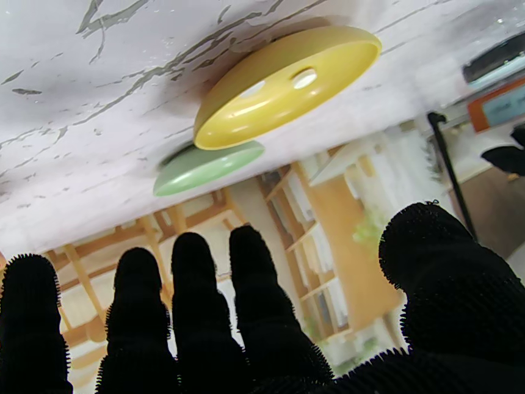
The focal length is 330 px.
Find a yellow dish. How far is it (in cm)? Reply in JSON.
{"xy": [290, 89], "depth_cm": 19.4}
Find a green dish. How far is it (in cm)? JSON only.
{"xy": [198, 165], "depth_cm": 23.7}
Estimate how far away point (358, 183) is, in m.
0.79
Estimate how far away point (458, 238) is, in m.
0.07
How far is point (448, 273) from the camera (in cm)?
6.6
